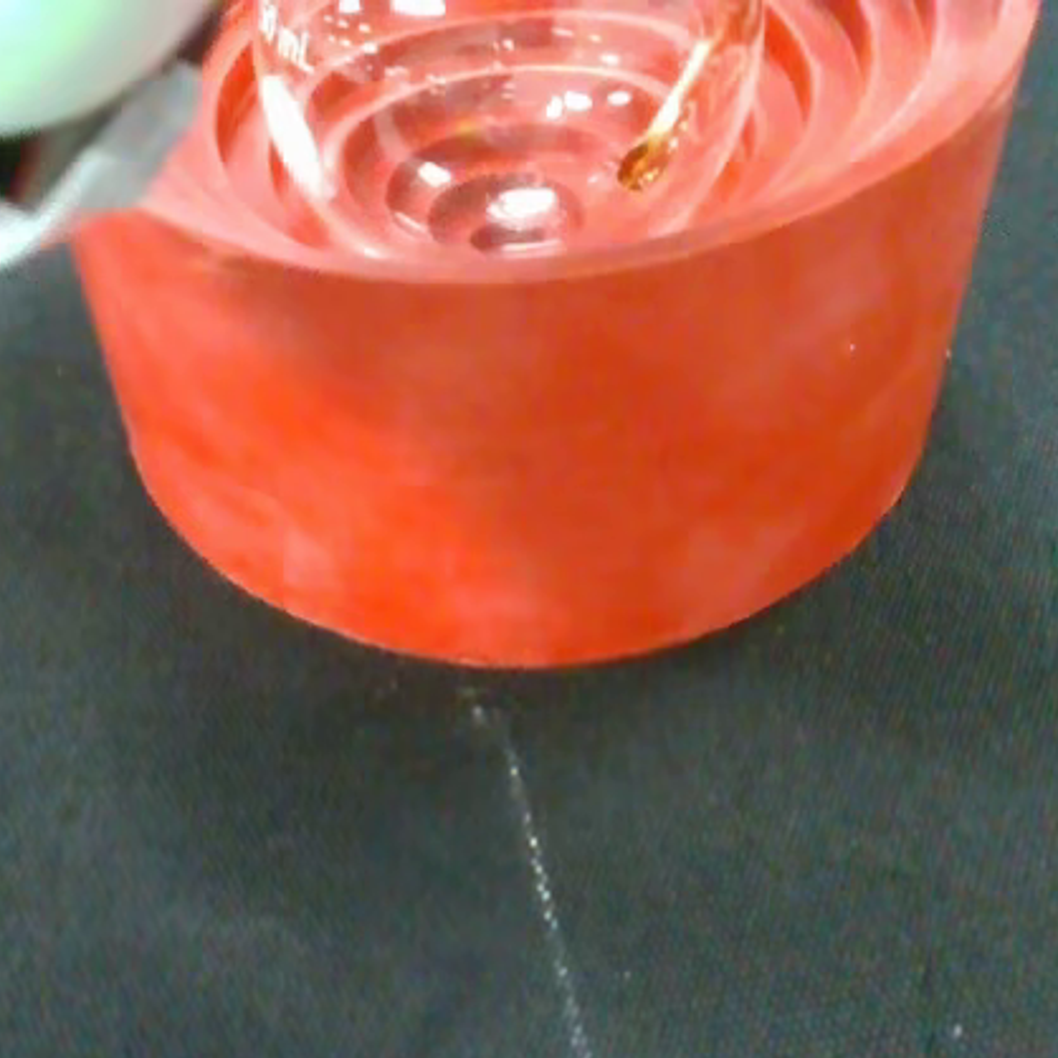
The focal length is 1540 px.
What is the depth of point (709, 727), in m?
0.149
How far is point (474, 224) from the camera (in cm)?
14.8
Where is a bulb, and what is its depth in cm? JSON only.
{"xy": [497, 127], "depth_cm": 14.8}
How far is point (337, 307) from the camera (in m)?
0.123
